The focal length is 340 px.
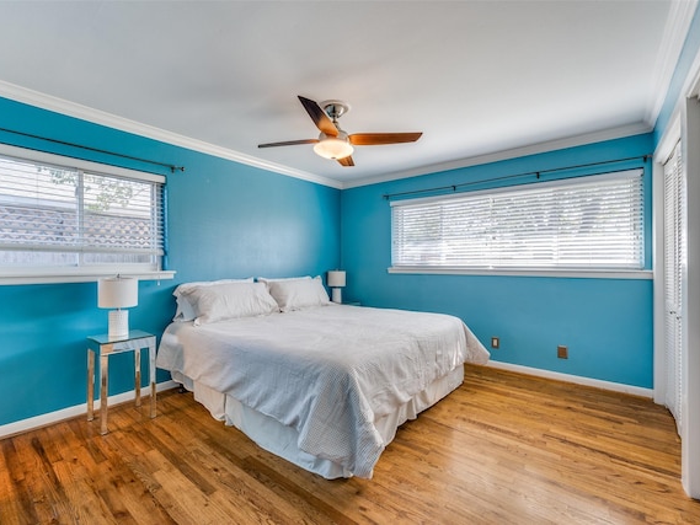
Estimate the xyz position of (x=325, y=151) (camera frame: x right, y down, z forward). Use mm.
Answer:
(-189, -836, 2556)

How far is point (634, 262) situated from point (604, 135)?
1207 mm

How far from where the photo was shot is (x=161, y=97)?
2501mm

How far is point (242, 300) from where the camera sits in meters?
3.31

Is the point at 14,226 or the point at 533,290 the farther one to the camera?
the point at 533,290

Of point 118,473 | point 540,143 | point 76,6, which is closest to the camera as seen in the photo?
point 76,6

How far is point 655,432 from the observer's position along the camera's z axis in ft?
8.03

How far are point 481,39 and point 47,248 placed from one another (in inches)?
130

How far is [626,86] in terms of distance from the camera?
246 cm

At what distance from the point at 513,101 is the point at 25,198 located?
3736 millimetres

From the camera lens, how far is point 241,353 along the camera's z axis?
232 centimetres

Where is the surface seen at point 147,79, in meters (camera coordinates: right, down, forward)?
(-1.37, -1.24, 2.25)

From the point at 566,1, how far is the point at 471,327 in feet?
10.3

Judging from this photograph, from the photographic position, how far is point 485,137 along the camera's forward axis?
3367 millimetres

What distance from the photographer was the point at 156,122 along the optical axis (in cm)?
295

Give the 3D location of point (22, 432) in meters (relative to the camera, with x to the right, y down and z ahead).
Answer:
(-2.33, 1.21, 2.34)

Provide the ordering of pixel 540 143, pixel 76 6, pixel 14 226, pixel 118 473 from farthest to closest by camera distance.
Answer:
pixel 540 143 → pixel 14 226 → pixel 118 473 → pixel 76 6

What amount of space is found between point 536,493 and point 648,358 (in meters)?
2.14

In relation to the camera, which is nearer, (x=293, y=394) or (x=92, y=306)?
(x=293, y=394)

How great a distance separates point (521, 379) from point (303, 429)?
8.70ft

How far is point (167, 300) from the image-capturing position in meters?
3.20

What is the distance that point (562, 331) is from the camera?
3.48 metres

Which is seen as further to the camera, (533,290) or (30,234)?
(533,290)
